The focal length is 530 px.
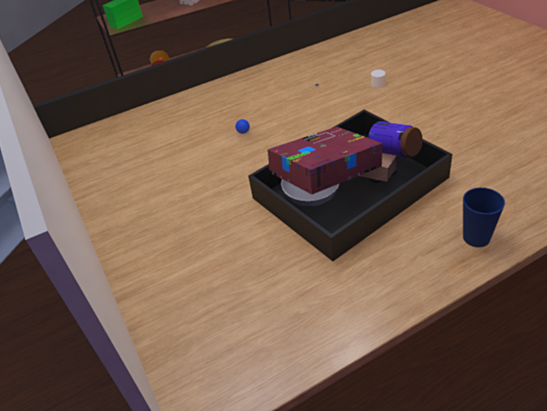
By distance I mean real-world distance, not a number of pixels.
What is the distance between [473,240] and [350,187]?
336mm

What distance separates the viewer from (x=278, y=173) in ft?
4.08

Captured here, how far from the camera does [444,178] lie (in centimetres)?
129.4

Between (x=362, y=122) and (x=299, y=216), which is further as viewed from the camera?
(x=362, y=122)

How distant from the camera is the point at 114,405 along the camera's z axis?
1.69 m

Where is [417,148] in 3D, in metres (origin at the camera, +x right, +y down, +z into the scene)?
(0.349, -0.137, 1.265)

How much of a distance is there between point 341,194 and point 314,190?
0.562 ft

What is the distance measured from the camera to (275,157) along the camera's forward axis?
48.58 inches

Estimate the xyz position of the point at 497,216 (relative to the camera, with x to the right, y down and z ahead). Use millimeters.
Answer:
(460, 22, 1062)

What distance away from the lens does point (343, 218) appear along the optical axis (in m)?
1.25

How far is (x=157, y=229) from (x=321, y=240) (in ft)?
1.36

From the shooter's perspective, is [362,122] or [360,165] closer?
[360,165]

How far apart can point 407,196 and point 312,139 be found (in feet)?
0.88

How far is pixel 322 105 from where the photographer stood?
1.63 metres

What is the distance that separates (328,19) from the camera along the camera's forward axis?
1.92 meters

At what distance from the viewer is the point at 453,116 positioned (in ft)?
4.94

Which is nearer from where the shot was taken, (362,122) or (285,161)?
(285,161)

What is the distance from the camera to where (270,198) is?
1.25 m

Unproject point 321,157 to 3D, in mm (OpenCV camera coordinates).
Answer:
(109, -107, 1180)

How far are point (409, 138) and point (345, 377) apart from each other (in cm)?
82.1

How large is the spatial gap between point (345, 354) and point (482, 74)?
1106 mm
